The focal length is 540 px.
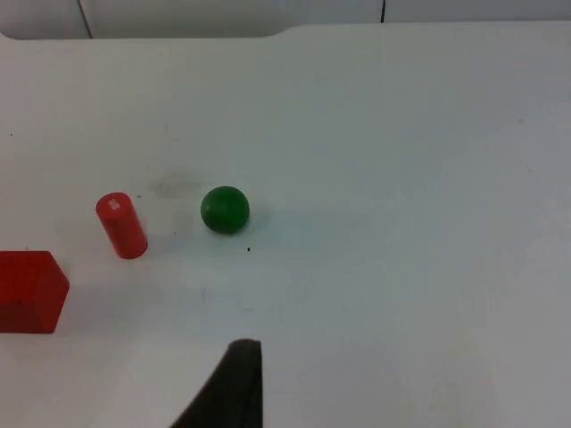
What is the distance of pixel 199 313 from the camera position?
0.447 metres

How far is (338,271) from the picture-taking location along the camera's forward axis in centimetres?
46.9

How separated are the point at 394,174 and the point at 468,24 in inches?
11.83

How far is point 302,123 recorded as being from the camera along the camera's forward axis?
59.7 cm

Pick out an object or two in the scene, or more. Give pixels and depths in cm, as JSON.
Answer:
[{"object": "cylinder", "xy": [121, 225], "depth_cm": 45.0}, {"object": "cube", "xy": [28, 291], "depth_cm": 41.0}, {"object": "ball", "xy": [225, 209], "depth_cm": 47.4}]

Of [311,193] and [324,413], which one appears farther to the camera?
[311,193]

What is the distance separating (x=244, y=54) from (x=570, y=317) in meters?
0.475

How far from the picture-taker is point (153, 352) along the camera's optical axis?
426 millimetres

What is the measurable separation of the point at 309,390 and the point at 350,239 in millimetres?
147

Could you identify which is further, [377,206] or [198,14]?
[198,14]

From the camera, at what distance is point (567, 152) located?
0.552m

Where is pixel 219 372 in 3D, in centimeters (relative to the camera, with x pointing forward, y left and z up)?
(9.7, 1.2, -2.6)

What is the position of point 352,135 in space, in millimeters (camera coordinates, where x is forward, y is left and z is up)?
(582, -73, 101)

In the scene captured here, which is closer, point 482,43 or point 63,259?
point 63,259

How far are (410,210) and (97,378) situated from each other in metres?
0.306

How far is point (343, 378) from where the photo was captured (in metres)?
0.406

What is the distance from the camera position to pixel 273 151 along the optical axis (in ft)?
1.871

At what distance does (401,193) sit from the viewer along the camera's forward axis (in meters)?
0.526
